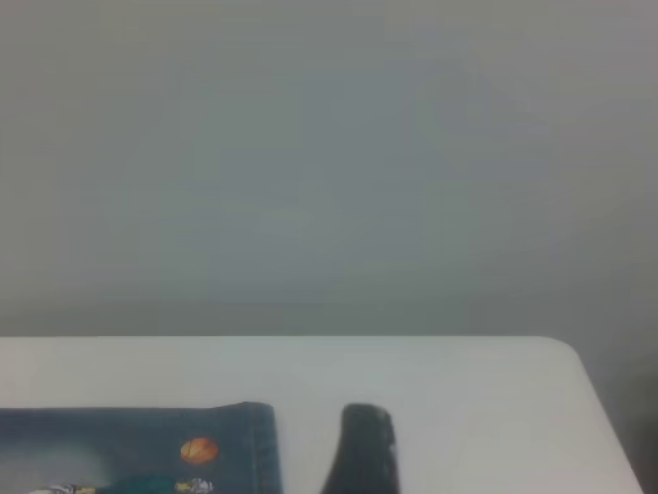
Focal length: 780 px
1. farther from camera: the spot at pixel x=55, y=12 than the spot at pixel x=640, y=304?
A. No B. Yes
A
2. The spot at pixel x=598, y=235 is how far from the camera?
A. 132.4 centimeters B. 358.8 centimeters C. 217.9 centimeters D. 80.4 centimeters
D
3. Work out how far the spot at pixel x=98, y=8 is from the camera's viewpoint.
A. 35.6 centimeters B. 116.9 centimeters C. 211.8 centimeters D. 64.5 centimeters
D
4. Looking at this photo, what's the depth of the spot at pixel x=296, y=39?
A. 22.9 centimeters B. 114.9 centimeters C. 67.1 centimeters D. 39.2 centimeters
C
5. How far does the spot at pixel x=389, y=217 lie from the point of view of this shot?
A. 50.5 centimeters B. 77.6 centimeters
B
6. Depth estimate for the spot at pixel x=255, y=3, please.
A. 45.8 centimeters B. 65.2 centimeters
B
